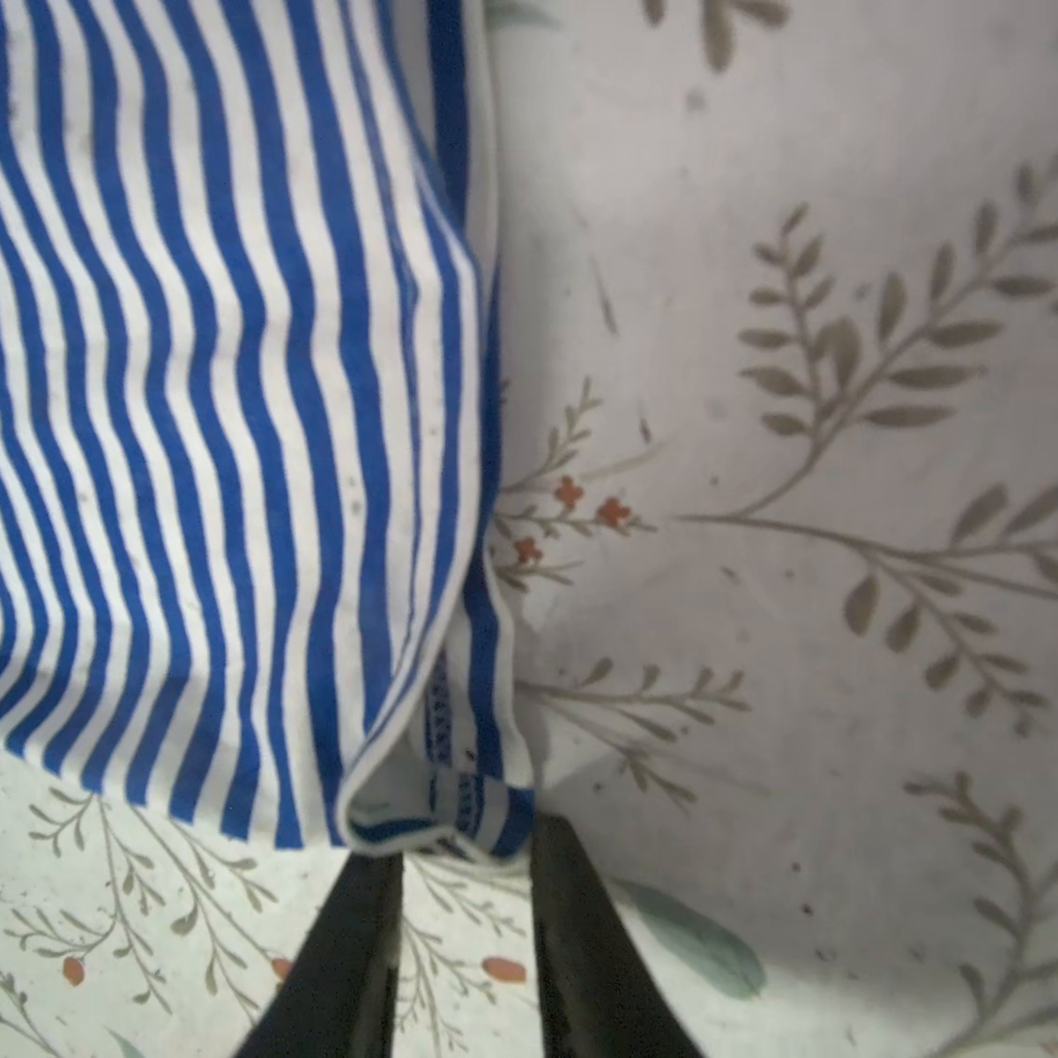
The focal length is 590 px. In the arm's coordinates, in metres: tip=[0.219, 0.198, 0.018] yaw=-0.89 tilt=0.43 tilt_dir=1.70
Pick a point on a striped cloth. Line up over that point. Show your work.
Striped cloth: at (64, 350)
Going straight down, the gripper lands at: (462, 851)
Error right in the image ≈ -0.070 m
Error up in the image ≈ 0.072 m
Image right, in the arm's axes = (cos(yaw), sin(yaw)) = (cos(-0.89), sin(-0.89)) = (0.629, -0.777)
Image up, in the arm's axes = (-sin(yaw), cos(yaw)) = (0.777, 0.629)
Move = error right × image right + error up × image up = -0.070 × (0.629, -0.777) + 0.072 × (0.777, 0.629) = (0.012, 0.100) m
Target = tip + move = (0.219, 0.198) + (0.012, 0.100) = (0.231, 0.298) m
Distance to move = √(0.012² + 0.100²) = 0.101 m
Lined up before moving (within 0.02 m)? 0.101 ≥ 0.02, so no
